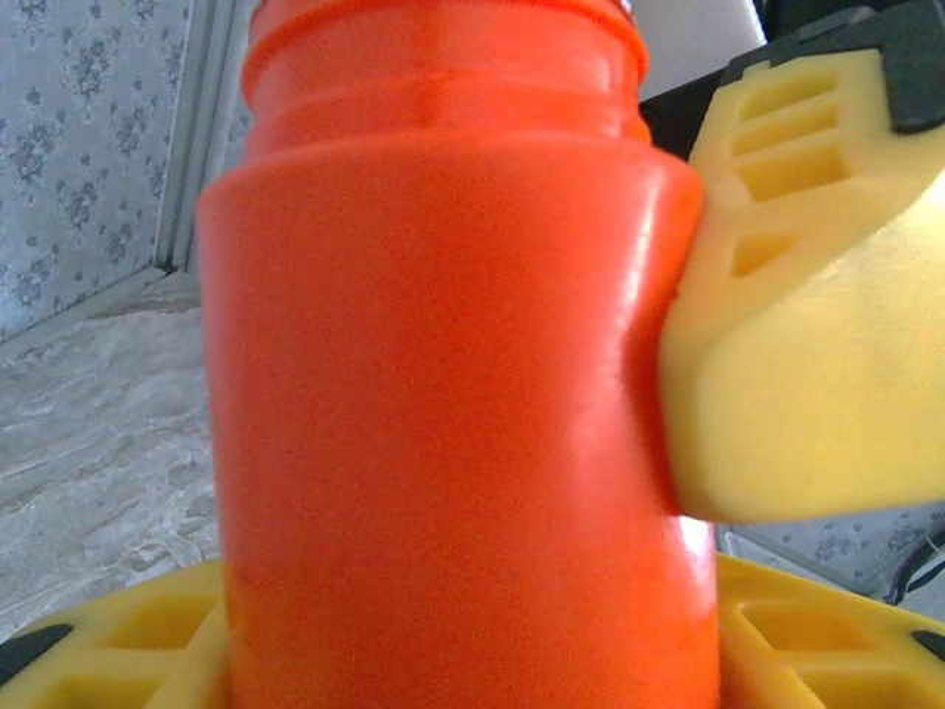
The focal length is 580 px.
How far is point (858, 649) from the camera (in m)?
0.061
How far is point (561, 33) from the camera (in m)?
0.048
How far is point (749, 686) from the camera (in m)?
0.055
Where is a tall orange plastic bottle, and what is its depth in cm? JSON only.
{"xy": [445, 242], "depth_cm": 4.2}
